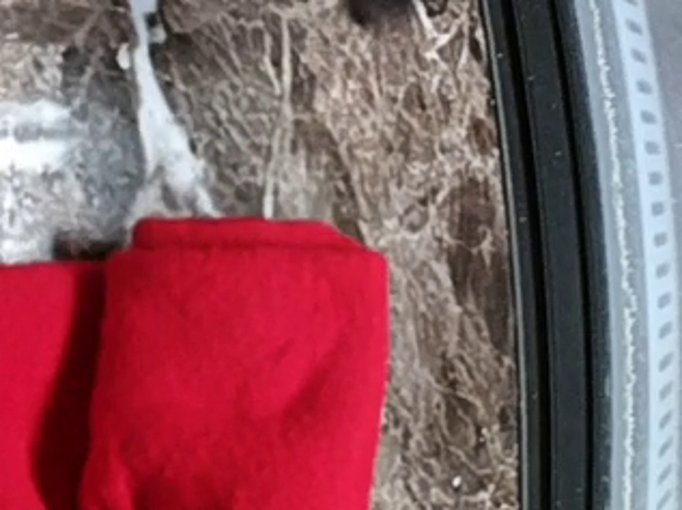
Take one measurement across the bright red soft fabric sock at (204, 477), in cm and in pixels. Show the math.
Physical size ≈ 3.3 cm
Opposite edges: (86, 465), (369, 496)
Size in the image = sqrt((369 - 86)^2 + (496 - 465)^2) = 285 px
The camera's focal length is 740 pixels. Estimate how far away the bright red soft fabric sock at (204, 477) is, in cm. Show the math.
Distance = focal length * physical size / size in the image = 740 * 3.3 / 285 = 8.6 cm
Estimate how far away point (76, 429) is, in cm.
8.3
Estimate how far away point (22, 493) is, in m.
0.077
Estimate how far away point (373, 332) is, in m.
0.089
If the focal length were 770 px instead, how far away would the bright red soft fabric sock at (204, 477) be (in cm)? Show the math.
Distance = focal length * physical size / size in the image = 770 * 3.3 / 285 = 8.9 cm
